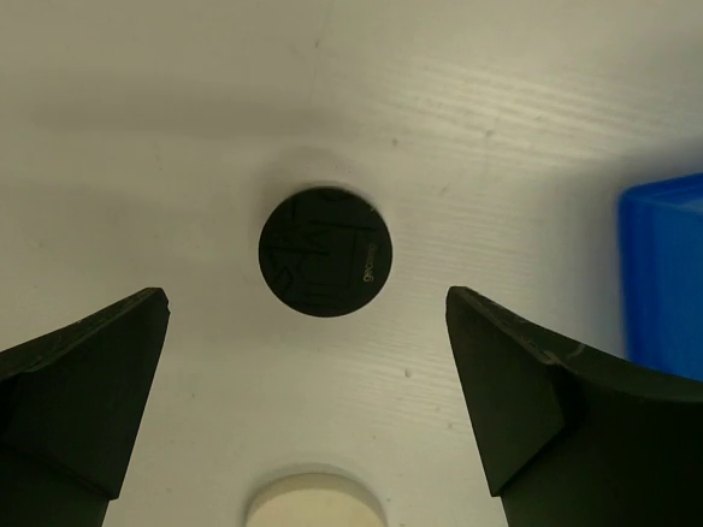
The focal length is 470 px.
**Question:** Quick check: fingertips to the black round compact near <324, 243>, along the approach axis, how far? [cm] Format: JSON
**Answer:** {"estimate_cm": 5.9}

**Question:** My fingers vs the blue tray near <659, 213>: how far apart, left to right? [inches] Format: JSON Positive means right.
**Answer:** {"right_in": 6.8}

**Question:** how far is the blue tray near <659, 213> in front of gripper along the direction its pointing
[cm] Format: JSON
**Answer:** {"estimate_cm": 7.4}

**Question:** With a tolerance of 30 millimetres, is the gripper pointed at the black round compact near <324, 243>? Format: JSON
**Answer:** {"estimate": false}

